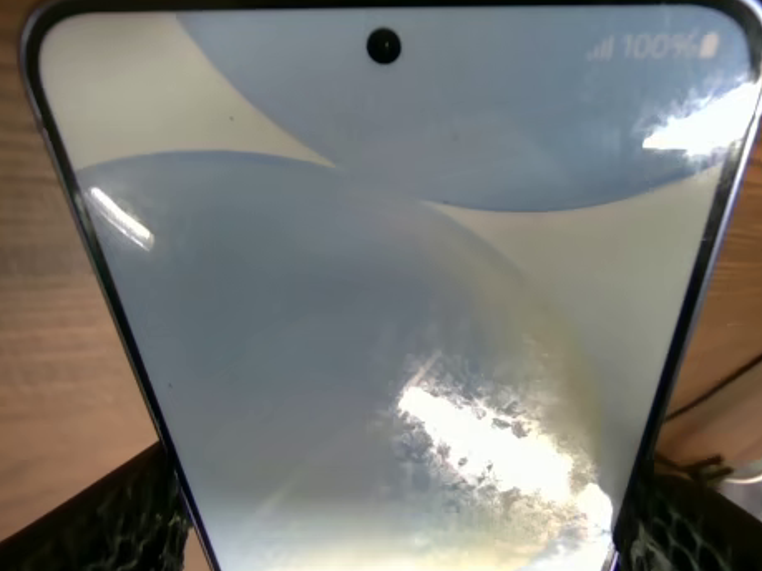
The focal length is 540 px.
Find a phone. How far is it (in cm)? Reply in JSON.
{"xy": [402, 181], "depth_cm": 5.9}
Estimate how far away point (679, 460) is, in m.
0.493
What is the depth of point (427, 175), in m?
0.059
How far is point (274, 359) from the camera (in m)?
0.071
